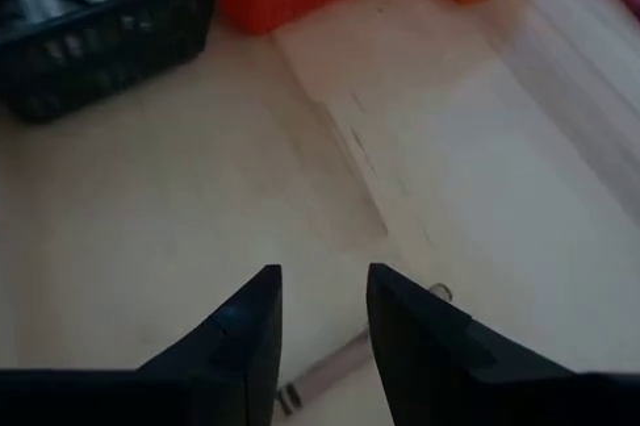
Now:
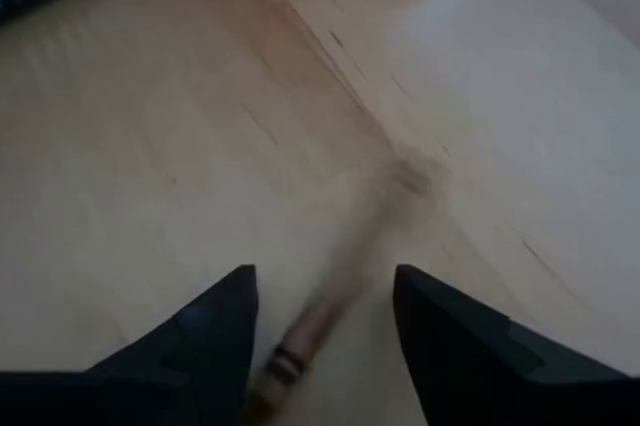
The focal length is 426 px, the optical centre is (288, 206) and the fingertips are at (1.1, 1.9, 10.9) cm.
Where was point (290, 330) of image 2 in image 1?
[300, 377]
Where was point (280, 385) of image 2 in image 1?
[282, 413]
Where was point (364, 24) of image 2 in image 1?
[380, 128]
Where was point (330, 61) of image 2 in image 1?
[349, 156]
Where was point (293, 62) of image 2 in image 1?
[321, 153]
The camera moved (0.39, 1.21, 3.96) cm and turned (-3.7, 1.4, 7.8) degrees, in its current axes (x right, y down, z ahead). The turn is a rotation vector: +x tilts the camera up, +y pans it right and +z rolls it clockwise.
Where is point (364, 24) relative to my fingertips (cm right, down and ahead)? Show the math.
In image 1: (380, 128)
Lens distortion: small
With the camera's turn undone = (380, 128) rotated by (3.7, -1.4, -7.8) degrees = (357, 88)
Disparity in y = 88 - 24 = 64 px
Pixels from centre = 88 - 206 = -118 px
Depth = (focal length · move down - pixels from centre · move ahead) / disparity = (426 · 1.21 - (-118) · 3.96) / 64 = (515.46 - (-467.28)) / 64 = 982.74 / 64 = 15.4 cm
Right of the camera = (x - centre x) · depth / focal length = (364 - 288) · 15.4 / 426 = 2.7 cm
Down from the camera = (y - centre y) · depth / focal length = (24 - 206) · 15.4 / 426 = -6.6 cm
Offset = (right, down, depth) - fingertips = (2.7, -6.6, 15.4) - (1.1, 1.9, 10.9) = (1.6, -8.5, 4.5) cm
Would closing now pinch that exact spot? no
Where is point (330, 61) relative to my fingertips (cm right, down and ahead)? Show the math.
In image 1: (349, 156)
Lens distortion: small
With the camera's turn undone = (349, 156) rotated by (3.7, -1.4, -7.8) degrees = (330, 121)
Disparity in y = 121 - 61 = 60 px
Pixels from centre = 121 - 206 = -85 px
Depth = (focal length · move down - pixels from centre · move ahead) / disparity = (426 · 1.21 - (-85) · 3.96) / 60 = (515.46 - (-336.6)) / 60 = 852.06 / 60 = 14.2 cm
Right of the camera = (x - centre x) · depth / focal length = (330 - 288) · 14.2 / 426 = 1.4 cm
Down from the camera = (y - centre y) · depth / focal length = (61 - 206) · 14.2 / 426 = -4.8 cm
Offset = (right, down, depth) - fingertips = (1.4, -4.8, 14.2) - (1.1, 1.9, 10.9) = (0.3, -6.7, 3.3) cm
Would closing now pinch that exact spot? no
